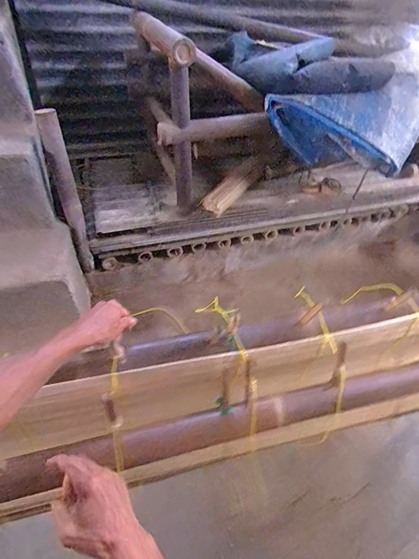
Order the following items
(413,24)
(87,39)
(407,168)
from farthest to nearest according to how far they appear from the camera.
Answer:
(413,24)
(407,168)
(87,39)

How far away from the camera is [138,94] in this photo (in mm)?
1723

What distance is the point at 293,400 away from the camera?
49.3 cm

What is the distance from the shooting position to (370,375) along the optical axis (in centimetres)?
53.7

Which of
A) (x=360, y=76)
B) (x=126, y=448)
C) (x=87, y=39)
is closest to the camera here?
(x=126, y=448)

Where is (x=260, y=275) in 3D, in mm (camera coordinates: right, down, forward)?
(284, -21, 1806)

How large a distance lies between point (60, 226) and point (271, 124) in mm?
981

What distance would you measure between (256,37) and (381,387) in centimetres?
162.1

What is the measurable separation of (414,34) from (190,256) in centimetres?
188.9

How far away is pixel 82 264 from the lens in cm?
146.2

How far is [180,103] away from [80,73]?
71.6 cm

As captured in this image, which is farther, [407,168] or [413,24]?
[413,24]

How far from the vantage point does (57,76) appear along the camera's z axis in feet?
4.627

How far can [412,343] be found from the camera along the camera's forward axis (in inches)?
25.77

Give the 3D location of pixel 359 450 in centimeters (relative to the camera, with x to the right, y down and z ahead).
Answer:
(57.6, 65.6, 123.6)

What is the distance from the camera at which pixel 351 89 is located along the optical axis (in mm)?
1265

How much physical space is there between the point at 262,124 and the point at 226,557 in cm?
161.7

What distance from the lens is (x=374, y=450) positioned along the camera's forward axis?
49.14 inches

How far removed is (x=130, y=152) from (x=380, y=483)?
1944 mm

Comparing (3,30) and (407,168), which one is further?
(407,168)

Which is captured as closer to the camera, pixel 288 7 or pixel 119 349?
pixel 119 349

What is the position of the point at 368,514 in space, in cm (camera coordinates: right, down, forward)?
(55.4, 82.0, 112.8)

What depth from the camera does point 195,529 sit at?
1102 millimetres
